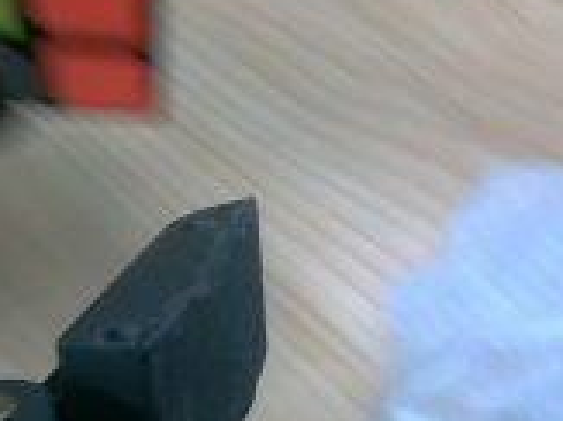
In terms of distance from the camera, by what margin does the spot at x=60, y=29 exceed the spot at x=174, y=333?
4.4 cm

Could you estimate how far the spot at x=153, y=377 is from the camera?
6.9 cm

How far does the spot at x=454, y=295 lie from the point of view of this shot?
16.7 cm

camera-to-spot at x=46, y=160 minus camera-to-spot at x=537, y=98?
3.7 cm

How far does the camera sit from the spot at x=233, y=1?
27.4 cm

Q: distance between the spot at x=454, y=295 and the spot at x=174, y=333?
10.7 cm

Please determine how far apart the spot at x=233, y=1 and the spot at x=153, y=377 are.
22.4 cm

